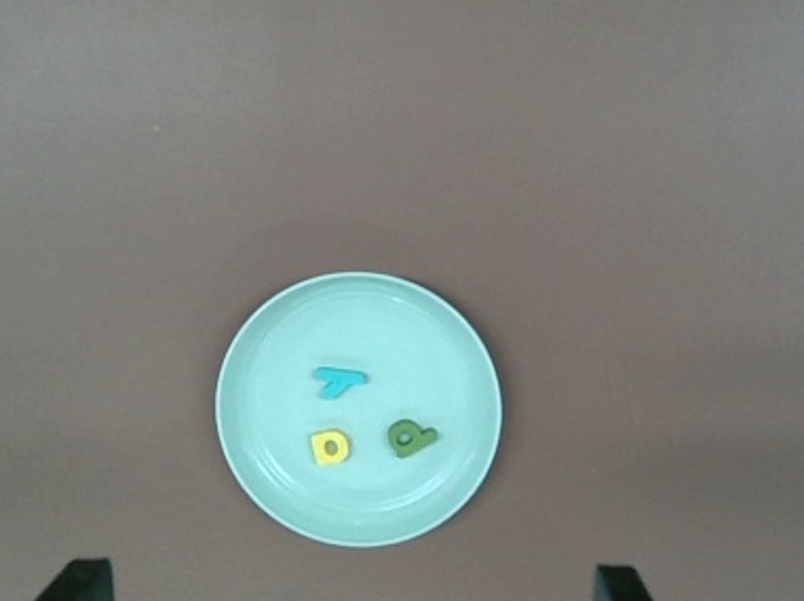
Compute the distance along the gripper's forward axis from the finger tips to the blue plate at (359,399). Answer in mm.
417

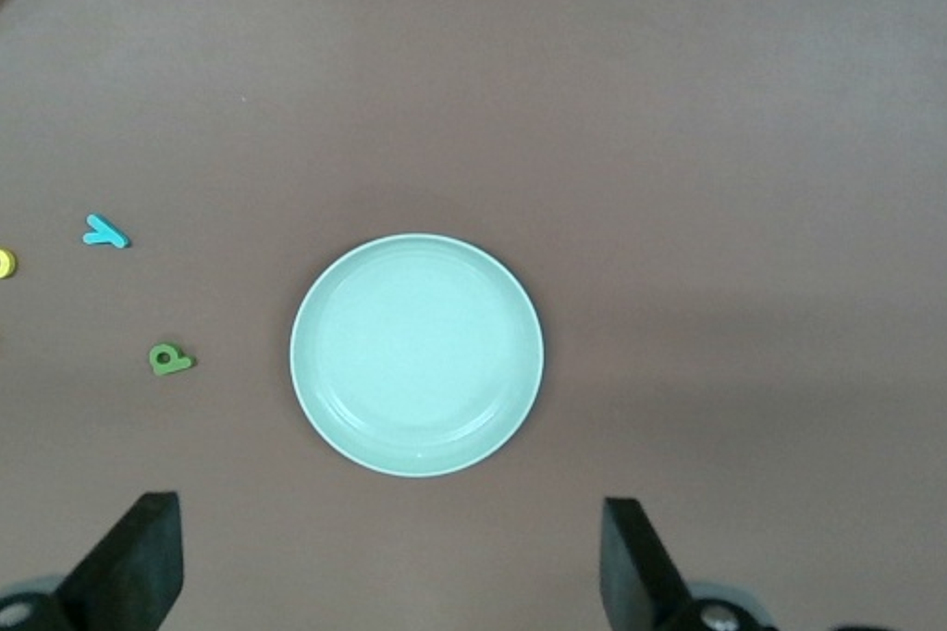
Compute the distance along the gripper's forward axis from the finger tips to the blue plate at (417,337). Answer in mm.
413

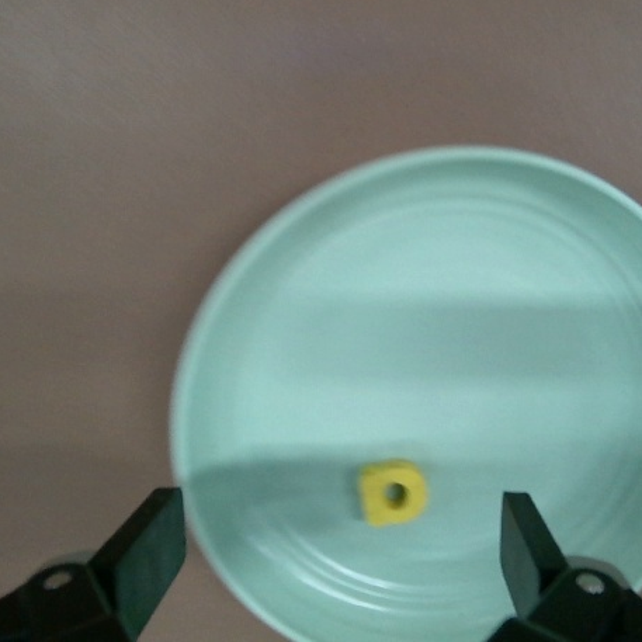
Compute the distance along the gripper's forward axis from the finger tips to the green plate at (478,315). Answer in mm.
48

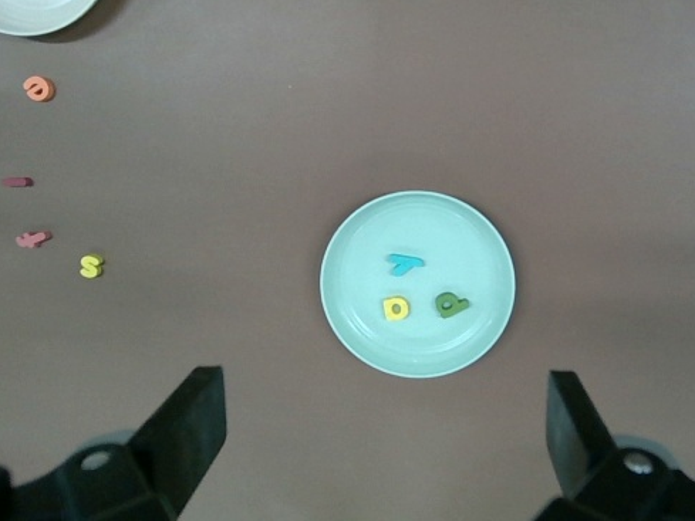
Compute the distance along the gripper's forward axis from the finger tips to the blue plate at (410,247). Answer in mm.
408

